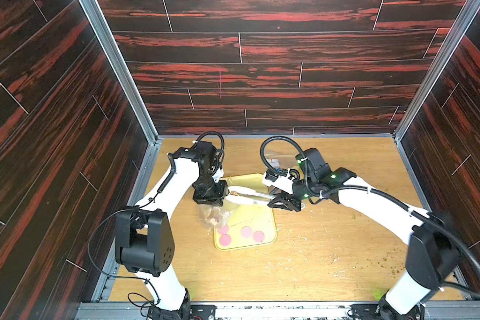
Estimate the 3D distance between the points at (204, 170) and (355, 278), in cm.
60.0
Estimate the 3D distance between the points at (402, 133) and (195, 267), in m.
1.07
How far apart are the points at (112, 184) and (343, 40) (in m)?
0.97
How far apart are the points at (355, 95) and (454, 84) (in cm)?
32.8
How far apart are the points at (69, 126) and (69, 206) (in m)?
0.23
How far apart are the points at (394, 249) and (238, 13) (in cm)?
94.0
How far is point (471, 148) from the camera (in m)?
0.81
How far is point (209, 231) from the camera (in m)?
0.93
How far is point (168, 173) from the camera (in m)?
0.58
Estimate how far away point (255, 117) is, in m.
1.15
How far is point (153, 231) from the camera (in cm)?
46.5
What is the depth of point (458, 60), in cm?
87.4
